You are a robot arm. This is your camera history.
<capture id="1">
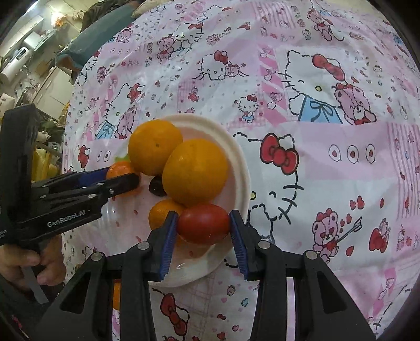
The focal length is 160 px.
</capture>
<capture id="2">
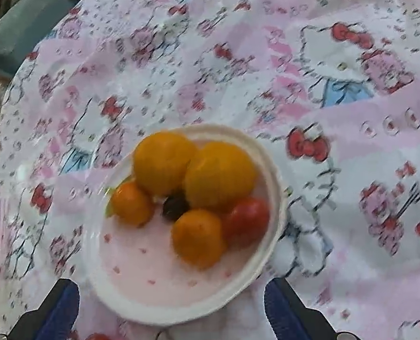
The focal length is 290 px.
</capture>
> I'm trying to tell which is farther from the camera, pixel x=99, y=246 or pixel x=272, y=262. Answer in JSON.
{"result": "pixel x=99, y=246"}
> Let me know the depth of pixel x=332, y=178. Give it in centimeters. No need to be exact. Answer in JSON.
{"result_cm": 22}
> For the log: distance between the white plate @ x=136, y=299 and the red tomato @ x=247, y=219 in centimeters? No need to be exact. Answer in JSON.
{"result_cm": 11}
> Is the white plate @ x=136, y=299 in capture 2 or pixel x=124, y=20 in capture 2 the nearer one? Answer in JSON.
{"result": "white plate @ x=136, y=299 in capture 2"}
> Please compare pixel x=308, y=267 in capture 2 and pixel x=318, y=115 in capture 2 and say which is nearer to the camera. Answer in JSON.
{"result": "pixel x=308, y=267 in capture 2"}
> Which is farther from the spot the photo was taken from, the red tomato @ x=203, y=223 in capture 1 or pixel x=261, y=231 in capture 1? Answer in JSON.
{"result": "pixel x=261, y=231 in capture 1"}
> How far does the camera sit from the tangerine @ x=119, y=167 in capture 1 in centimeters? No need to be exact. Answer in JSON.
{"result_cm": 17}
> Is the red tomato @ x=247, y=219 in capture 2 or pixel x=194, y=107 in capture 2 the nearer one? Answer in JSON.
{"result": "red tomato @ x=247, y=219 in capture 2"}
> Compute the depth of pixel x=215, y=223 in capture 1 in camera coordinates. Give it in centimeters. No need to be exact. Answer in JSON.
{"result_cm": 11}
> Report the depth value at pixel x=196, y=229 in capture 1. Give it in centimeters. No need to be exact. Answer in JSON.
{"result_cm": 11}
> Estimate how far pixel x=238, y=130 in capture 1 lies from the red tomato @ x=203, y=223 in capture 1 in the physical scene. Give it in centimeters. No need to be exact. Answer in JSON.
{"result_cm": 11}
